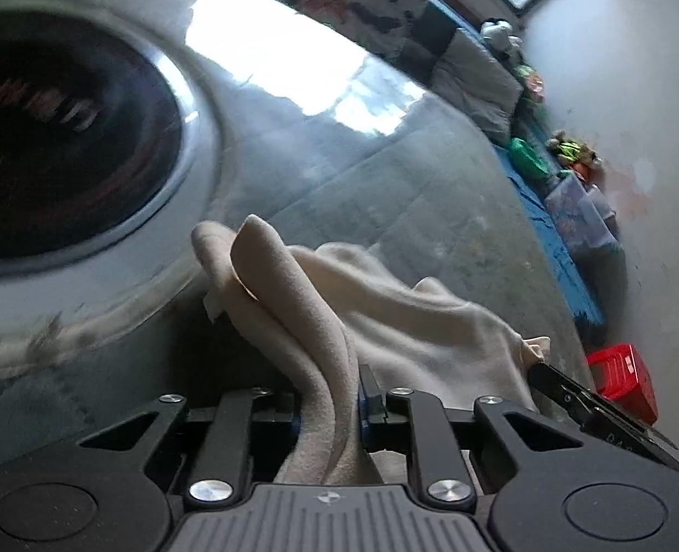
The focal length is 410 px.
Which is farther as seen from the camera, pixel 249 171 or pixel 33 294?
pixel 249 171

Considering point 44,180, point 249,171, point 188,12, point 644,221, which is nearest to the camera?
point 44,180

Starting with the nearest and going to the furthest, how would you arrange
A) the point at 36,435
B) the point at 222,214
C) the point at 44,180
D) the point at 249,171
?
the point at 36,435, the point at 44,180, the point at 222,214, the point at 249,171

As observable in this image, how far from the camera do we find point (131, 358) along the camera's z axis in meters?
0.163

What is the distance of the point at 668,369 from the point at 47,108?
230.4cm

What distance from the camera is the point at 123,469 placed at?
6.3cm

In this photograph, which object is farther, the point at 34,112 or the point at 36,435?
the point at 34,112

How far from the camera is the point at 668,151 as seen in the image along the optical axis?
5.359 ft

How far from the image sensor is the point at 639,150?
1789 mm

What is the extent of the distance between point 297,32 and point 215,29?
14.4 centimetres

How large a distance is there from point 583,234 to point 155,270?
210.1cm

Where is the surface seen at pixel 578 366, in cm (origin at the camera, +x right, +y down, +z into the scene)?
(31.0, 11.7, 45.7)

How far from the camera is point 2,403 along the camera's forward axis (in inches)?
4.57

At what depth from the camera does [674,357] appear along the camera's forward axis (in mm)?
1489

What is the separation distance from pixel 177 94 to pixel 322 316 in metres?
0.234

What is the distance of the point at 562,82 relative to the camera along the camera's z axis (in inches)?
87.99

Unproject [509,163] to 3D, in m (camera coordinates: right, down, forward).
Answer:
(0.885, -0.582, 1.950)

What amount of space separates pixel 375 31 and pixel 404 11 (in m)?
0.182

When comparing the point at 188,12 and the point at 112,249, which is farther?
the point at 188,12

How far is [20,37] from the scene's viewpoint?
19.6cm

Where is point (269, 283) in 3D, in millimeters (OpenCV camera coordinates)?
(-23, 2, 135)

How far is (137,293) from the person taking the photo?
18.3 cm

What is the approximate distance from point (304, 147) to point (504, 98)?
2190mm
